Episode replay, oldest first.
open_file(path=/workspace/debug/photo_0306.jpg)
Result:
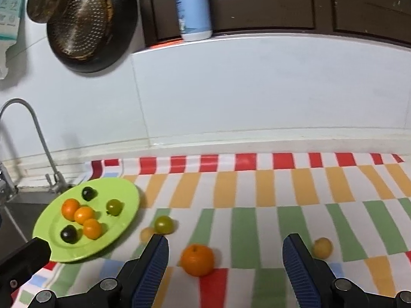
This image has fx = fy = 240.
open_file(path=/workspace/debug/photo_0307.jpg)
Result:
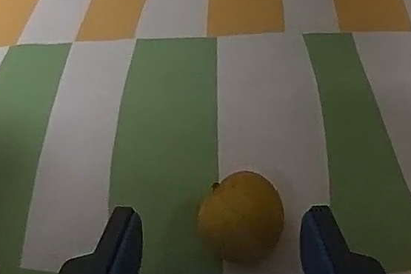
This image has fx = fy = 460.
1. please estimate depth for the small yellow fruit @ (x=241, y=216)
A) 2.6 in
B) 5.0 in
B
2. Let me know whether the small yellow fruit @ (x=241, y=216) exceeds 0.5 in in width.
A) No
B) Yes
B
